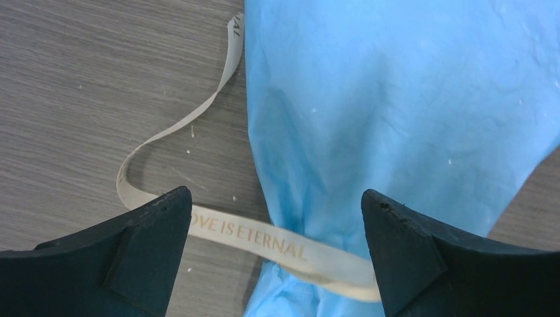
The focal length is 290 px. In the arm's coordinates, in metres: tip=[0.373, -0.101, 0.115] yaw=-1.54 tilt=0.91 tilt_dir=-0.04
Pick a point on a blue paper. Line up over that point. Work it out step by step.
Blue paper: pixel (403, 89)
Going straight down, the gripper lands at: (269, 187)
Gap right in the image ≈ 0.079 m
Gap up in the image ≈ 0.062 m
Image right, in the arm's axes = (cos(yaw), sin(yaw)) = (cos(-1.54), sin(-1.54)) = (0.031, -1.000)
Image up, in the arm's axes = (-sin(yaw), cos(yaw)) = (1.000, 0.031)
Move = gap right × image right + gap up × image up = 0.079 × (0.031, -1.000) + 0.062 × (1.000, 0.031) = (0.064, -0.077) m
Goal = tip + move = (0.373, -0.101) + (0.064, -0.077) = (0.437, -0.178) m
Distance to move = √(0.064² + (-0.077)²) = 0.100 m
Lined up before the move (within 0.02 m)? 0.100 ≥ 0.02, so no
